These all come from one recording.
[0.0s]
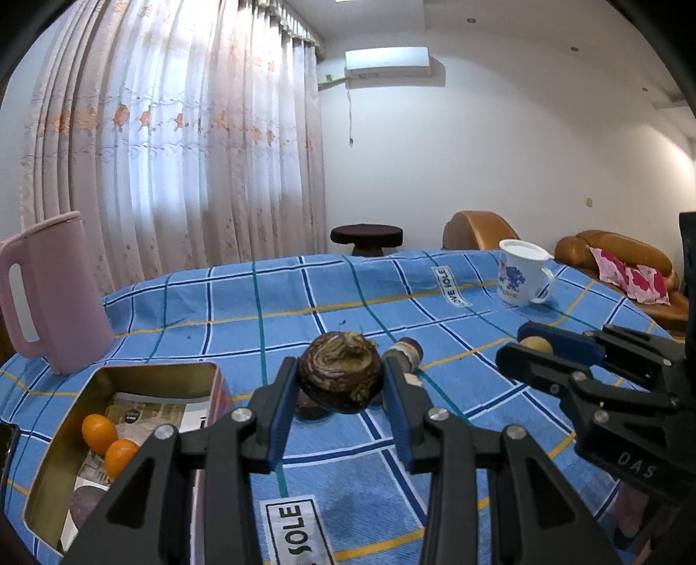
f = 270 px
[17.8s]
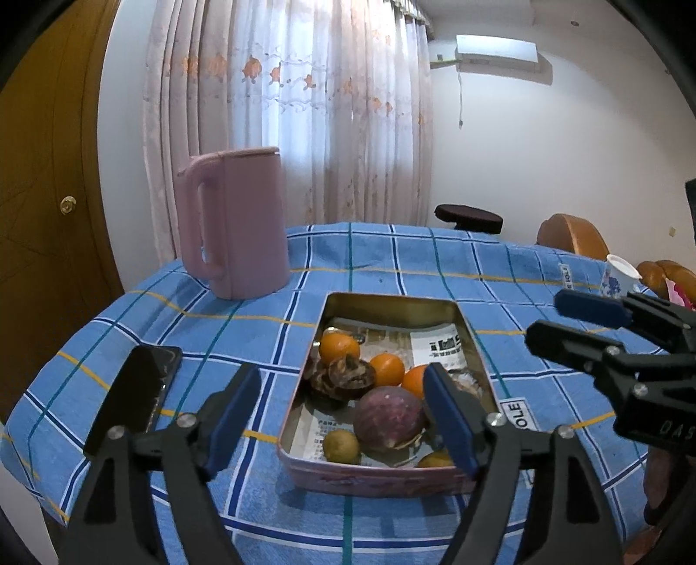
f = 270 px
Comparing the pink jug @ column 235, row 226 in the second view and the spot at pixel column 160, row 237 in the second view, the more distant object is the spot at pixel column 160, row 237 in the second view.
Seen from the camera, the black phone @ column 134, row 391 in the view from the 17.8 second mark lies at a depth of 19 centimeters.
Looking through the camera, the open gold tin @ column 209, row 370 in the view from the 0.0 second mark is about 20 centimeters away.
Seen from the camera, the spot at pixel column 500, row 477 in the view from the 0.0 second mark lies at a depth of 5 centimeters.
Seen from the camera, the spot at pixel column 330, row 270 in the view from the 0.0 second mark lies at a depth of 42 centimeters.
